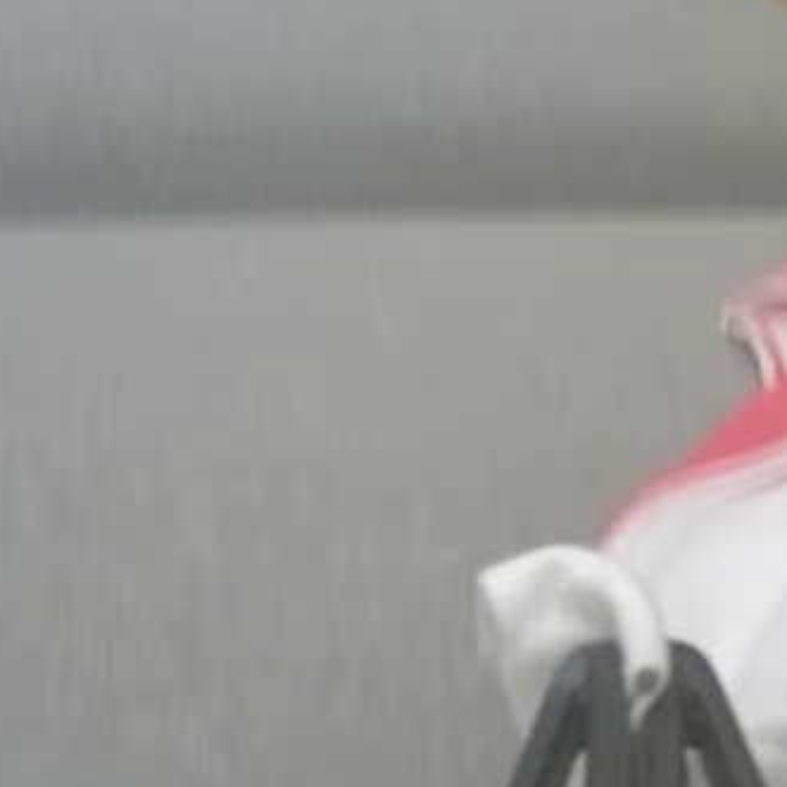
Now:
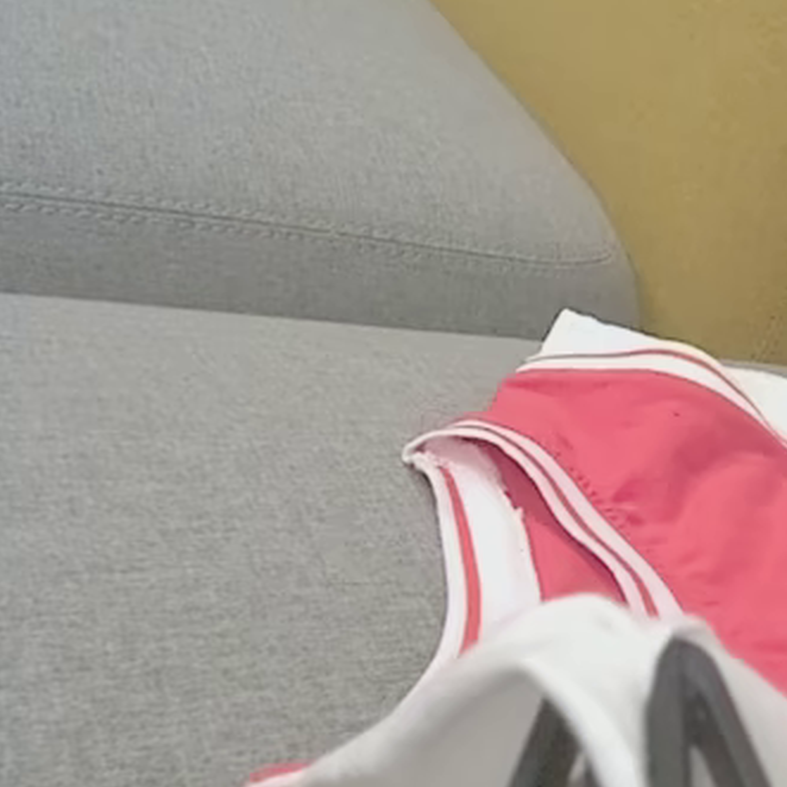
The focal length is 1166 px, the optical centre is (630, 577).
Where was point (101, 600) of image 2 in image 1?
[469, 465]
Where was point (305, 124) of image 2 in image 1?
[566, 31]
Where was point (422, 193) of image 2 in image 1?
[681, 84]
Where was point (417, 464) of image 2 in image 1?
[737, 332]
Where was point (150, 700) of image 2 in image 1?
[525, 546]
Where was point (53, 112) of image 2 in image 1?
[343, 51]
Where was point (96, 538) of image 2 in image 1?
[456, 414]
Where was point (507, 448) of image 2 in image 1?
out of view
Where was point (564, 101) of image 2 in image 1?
out of view
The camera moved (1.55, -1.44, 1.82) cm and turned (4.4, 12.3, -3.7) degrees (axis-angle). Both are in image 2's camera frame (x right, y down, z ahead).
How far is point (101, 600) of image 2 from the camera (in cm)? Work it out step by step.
Same point in image 1: (469, 465)
Lens distortion: small
With the camera's turn undone = (469, 465) rotated by (-4.4, -12.3, 3.7) degrees = (209, 533)
Disparity in x = 209 - 101 = 108 px
Pixels from centre = 209 - 630 = -421 px
Depth = (focal length * move right - pixels from centre * move ahead) / disparity = (1166 * 1.55 - (-421) * 1.82) / 108 = (1807.3 - (-766.22)) / 108 = 2573.52 / 108 = 23.8 cm
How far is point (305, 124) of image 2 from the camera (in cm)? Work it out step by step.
Same point in image 1: (566, 31)
Lens distortion: small
With the camera's turn undone = (566, 31) rotated by (-4.4, -12.3, 3.7) degrees = (348, 110)
Disparity in x = 348 - 305 = 43 px
Pixels from centre = 348 - 630 = -282 px
Depth = (focal length * move right - pixels from centre * move ahead) / disparity = (1166 * 1.55 - (-282) * 1.82) / 43 = (1807.3 - (-513.24)) / 43 = 2320.54 / 43 = 54.0 cm
